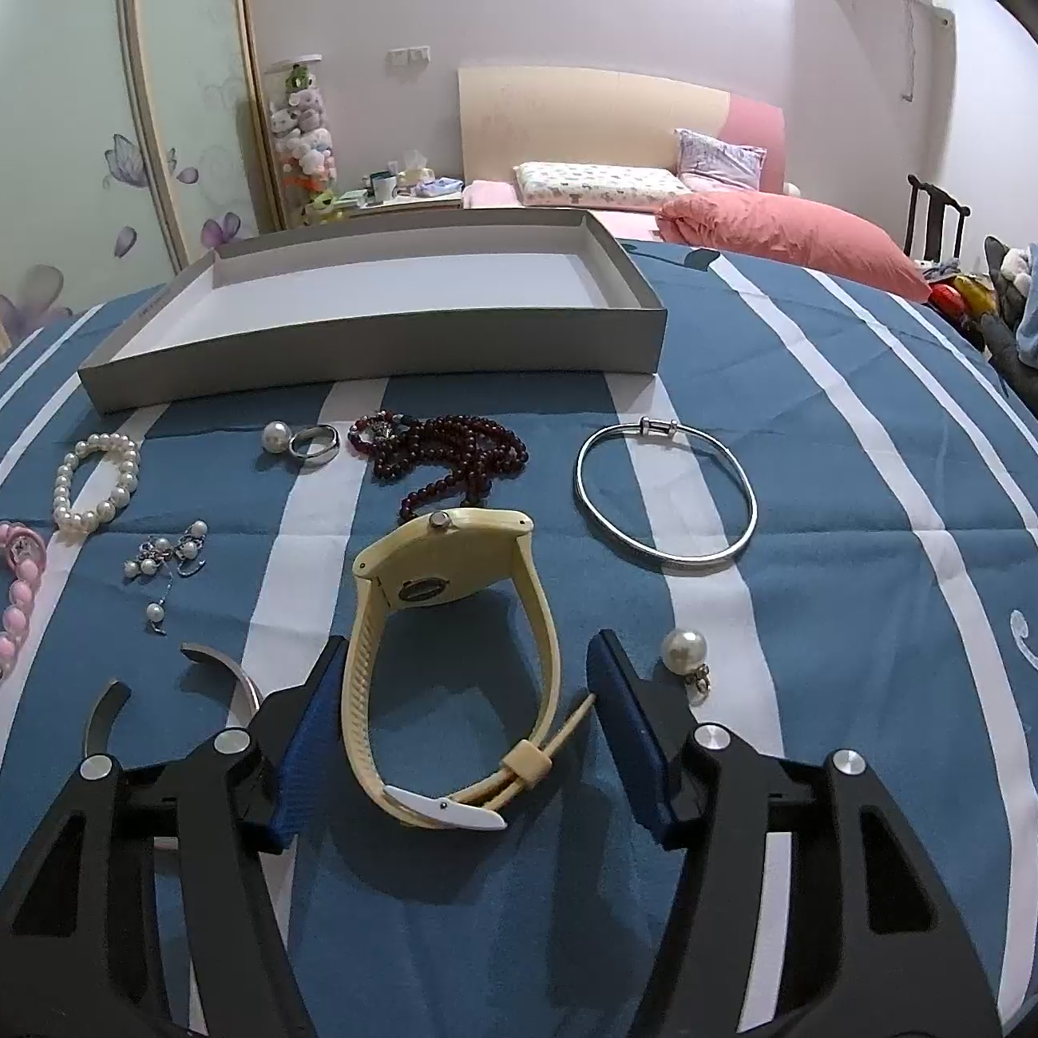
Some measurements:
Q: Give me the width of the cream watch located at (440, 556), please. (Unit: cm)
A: roughly 4.9cm
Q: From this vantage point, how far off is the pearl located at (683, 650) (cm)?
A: Somewhere near 12.1cm.
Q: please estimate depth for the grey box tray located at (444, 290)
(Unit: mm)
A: 299mm or so.
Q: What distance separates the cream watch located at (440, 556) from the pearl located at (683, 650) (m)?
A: That's roughly 0.070m.
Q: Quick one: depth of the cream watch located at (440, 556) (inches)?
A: Roughly 4.8in.
